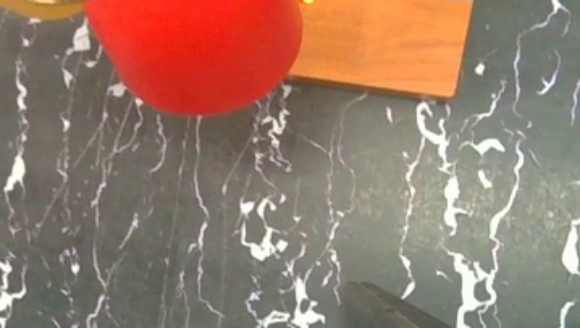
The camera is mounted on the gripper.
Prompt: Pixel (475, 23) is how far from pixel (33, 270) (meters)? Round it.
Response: 0.34 m

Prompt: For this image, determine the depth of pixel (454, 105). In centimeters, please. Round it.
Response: 46 cm

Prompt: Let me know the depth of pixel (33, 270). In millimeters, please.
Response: 486 mm

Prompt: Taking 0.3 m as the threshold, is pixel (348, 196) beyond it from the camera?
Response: yes

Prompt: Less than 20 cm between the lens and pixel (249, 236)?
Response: no

